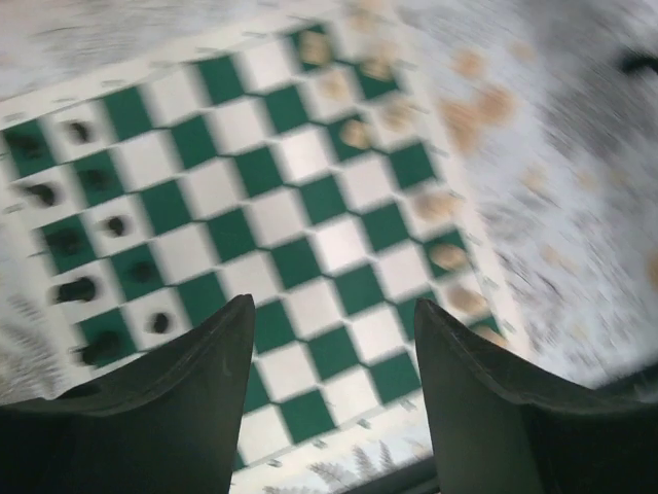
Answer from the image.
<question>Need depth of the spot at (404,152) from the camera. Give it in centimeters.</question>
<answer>That's 34.3cm.</answer>
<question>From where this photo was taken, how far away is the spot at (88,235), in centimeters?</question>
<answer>About 32.5cm.</answer>
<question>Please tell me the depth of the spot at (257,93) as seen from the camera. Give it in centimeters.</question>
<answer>The camera is 33.6cm from the spot at (257,93).</answer>
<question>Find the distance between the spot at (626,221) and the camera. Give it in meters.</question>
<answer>0.357m, roughly.</answer>
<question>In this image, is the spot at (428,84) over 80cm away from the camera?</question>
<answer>no</answer>
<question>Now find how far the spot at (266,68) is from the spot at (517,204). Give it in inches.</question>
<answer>Somewhere around 8.8in.</answer>
